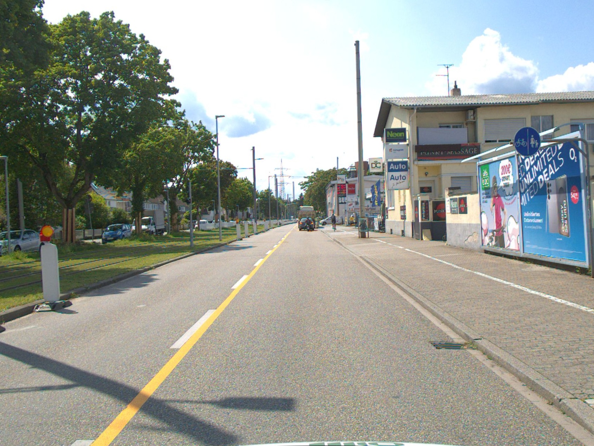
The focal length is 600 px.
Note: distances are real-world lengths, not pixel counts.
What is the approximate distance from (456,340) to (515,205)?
1012 centimetres

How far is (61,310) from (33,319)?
0.85m

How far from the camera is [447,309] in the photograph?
9.66m

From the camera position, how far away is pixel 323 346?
23.6ft

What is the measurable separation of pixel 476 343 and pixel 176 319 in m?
4.50

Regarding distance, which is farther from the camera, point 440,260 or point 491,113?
point 491,113

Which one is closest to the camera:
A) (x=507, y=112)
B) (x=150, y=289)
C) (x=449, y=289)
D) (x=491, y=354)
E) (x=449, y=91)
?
(x=491, y=354)

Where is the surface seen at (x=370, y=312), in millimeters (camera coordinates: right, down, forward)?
(1210, 1410, 9832)

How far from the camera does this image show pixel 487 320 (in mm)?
8495

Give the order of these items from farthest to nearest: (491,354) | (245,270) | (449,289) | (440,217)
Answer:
(440,217), (245,270), (449,289), (491,354)

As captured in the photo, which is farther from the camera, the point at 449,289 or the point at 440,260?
the point at 440,260

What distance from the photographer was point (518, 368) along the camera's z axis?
604 centimetres

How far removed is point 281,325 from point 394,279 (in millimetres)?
6161

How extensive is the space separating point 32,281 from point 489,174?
46.7ft

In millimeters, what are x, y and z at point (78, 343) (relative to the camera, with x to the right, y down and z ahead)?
(-2831, 1485, 7914)

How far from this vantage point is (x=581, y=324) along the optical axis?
7.74 metres

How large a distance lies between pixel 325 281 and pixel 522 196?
6.22m

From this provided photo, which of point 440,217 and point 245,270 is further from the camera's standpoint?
point 440,217

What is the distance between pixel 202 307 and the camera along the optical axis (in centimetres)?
1046

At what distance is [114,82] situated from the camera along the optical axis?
36987 millimetres

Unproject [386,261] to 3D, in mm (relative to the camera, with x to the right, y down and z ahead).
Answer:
(2853, 1186, 19060)

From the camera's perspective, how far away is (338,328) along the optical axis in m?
8.48

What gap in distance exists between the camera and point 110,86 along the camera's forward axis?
130 ft
